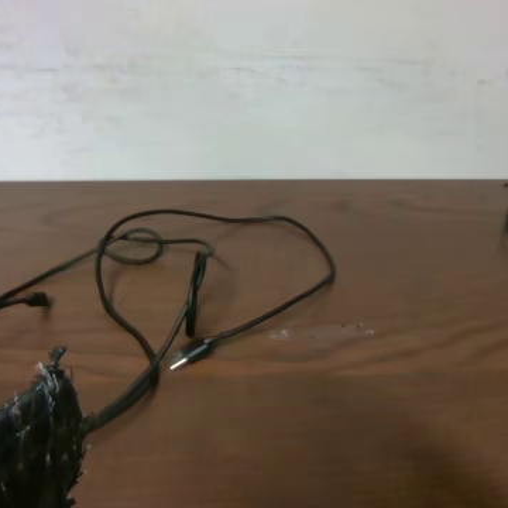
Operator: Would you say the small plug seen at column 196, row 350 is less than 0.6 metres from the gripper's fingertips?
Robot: Yep
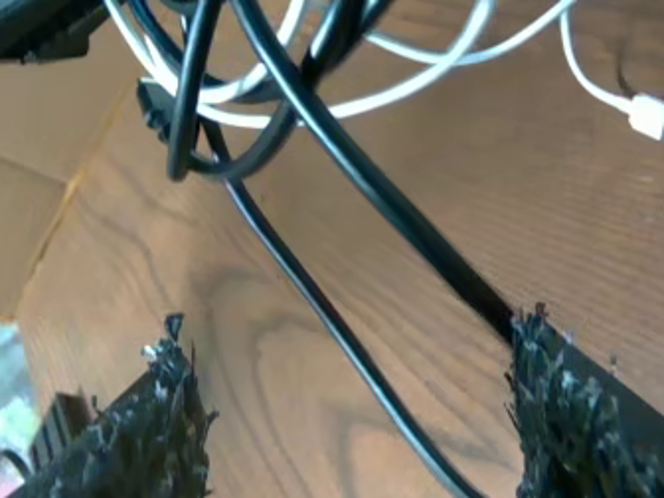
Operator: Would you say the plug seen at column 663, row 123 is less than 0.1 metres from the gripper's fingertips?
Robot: Nope
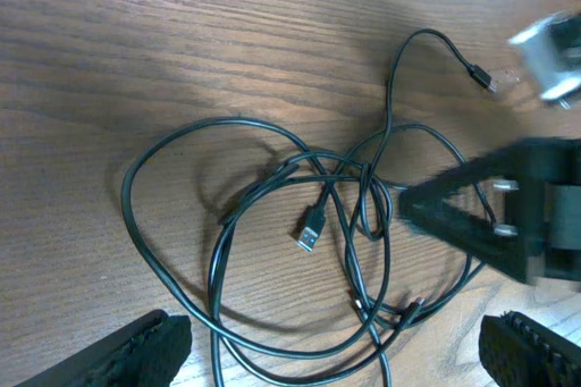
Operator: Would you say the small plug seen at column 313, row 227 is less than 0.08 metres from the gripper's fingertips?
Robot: Nope
